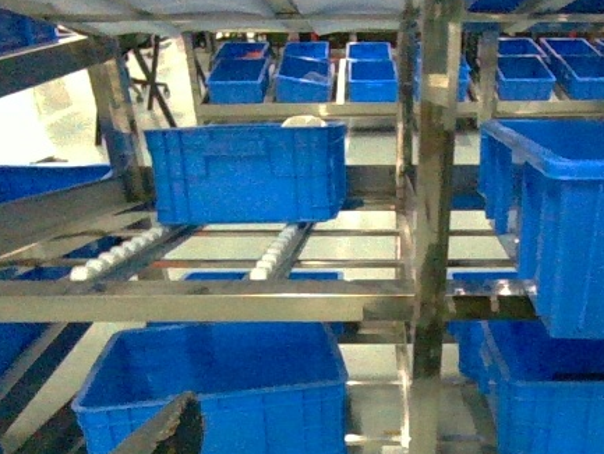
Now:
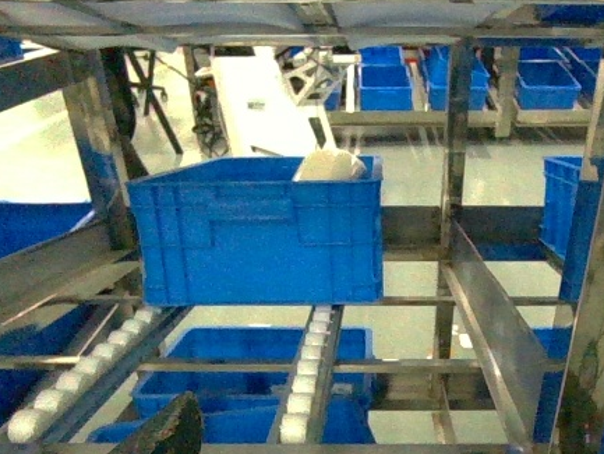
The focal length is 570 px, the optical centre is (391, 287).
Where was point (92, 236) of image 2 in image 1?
[113, 188]
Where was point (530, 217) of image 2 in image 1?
[469, 173]
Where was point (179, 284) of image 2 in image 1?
[182, 206]
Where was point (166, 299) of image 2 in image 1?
[173, 218]
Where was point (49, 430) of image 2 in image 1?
[94, 283]
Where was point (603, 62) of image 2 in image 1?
[418, 19]
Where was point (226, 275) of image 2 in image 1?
[217, 200]
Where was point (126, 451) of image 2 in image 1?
on the gripper
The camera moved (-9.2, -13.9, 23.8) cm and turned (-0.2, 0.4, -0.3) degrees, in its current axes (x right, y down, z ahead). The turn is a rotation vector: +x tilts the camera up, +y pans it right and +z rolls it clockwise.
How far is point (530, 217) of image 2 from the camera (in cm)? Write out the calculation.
Match in image 1: (469, 173)
Lens distortion: small
Without the rotation = (469, 173) rotated by (0.2, -0.4, 0.3) degrees = (466, 171)
Parallax in x = 466 − 530 = -64 px
Pixels from centre = 466 − 391 = 75 px
Depth = (focal length × move right − pixels from centre × move ahead) / parallax = (570 × (-9.2) − 75 × 23.8) / (-64) = (-5244 − 1785) / (-64) = -7029 / (-64) = 109.8 cm
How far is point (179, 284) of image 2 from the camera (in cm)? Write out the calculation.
Match in image 1: (182, 206)
Lens distortion: small
Without the rotation = (182, 206) rotated by (0.2, -0.4, 0.3) degrees = (178, 203)
Parallax in y = 203 − 284 = -81 px
Pixels from centre = 203 − 287 = -84 px
Depth = (focal length × move down − pixels from centre × move ahead) / parallax = (570 × (-13.9) − (-84) × 23.8) / (-81) = (-7923 − (-1999.2)) / (-81) = -5923.8 / (-81) = 73.1 cm
